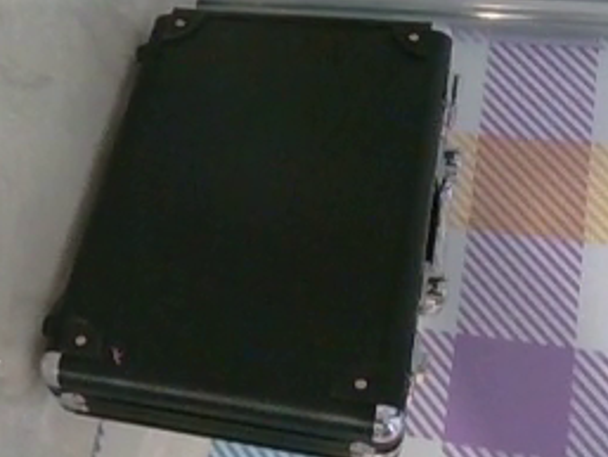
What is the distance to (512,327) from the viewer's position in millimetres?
759

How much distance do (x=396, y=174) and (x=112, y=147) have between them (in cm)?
19.4

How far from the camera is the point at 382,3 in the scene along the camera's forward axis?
33.89 inches

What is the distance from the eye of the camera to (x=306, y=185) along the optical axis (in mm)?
575

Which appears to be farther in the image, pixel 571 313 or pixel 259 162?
pixel 571 313

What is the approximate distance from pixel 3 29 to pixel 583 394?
20.05 inches

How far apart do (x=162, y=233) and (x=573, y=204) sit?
381 millimetres

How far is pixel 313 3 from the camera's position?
86.0 cm

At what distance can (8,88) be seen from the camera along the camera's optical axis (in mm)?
460

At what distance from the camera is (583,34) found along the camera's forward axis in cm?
85.0

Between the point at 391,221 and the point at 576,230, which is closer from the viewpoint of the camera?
the point at 391,221

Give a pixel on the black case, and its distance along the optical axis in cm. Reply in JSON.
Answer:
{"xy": [256, 233], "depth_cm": 55.7}

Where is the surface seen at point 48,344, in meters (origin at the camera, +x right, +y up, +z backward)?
(-0.151, -0.069, -0.534)

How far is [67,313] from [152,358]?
2.44 inches

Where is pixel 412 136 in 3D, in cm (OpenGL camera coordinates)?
(6.4, 5.5, -59.6)

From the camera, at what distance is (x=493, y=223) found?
2.607 ft

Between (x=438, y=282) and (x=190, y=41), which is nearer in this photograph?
(x=438, y=282)

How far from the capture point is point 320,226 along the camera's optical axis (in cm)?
55.8
